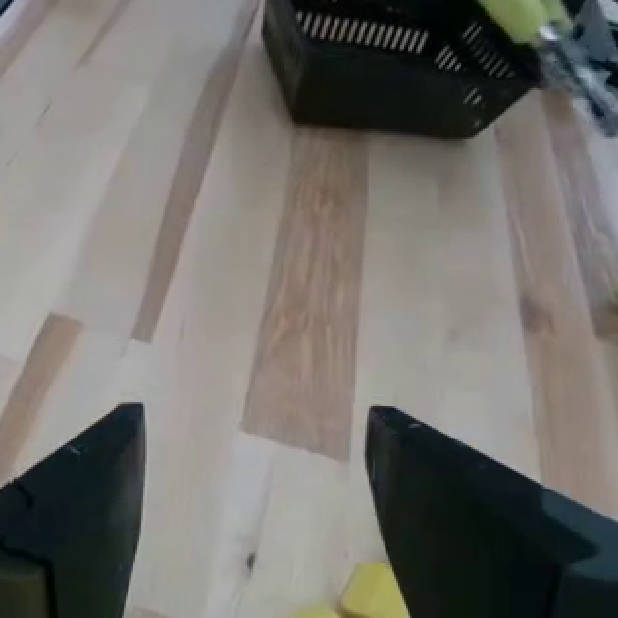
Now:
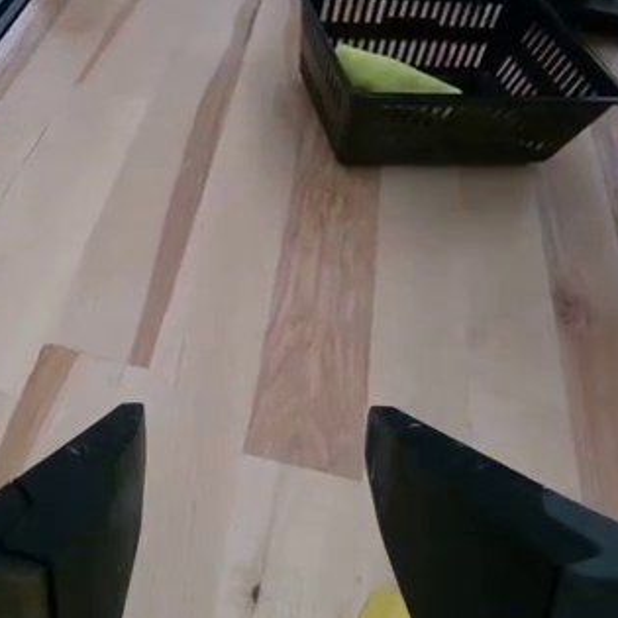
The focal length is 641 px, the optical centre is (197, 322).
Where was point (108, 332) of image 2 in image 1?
[112, 307]
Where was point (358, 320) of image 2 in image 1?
[346, 314]
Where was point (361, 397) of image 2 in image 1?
[349, 385]
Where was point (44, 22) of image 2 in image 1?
[45, 1]
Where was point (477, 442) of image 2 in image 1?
[452, 433]
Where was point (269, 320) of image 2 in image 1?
[265, 307]
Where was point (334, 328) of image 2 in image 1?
[324, 319]
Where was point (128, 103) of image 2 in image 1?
[131, 87]
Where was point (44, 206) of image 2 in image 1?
[48, 180]
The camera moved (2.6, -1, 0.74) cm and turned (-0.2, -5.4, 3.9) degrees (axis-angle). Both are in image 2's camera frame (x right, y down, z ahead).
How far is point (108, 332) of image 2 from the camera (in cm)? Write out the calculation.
In image 1: (112, 307)
Lens distortion: small
With the camera's turn undone = (112, 307) rotated by (0.2, 5.4, -3.9) degrees = (172, 309)
Parallax in x = 172 - 108 = 64 px
Pixels from centre = 172 - 197 = -25 px
Depth = (focal length × move right - pixels from centre × move ahead) / parallax = (641 × 2.6 - (-25) × 0.74) / 64 = (1666.6 - (-18.5)) / 64 = 1685.1 / 64 = 26.3 cm
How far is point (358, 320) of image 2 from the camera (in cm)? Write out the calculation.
In image 1: (346, 314)
Lens distortion: small
With the camera's turn undone = (346, 314) rotated by (0.2, 5.4, -3.9) degrees = (410, 299)
Parallax in x = 410 - 358 = 52 px
Pixels from centre = 410 - 197 = 213 px
Depth = (focal length × move right - pixels from centre × move ahead) / parallax = (641 × 2.6 - 213 × 0.74) / 52 = (1666.6 - 157.62) / 52 = 1508.98 / 52 = 29.0 cm
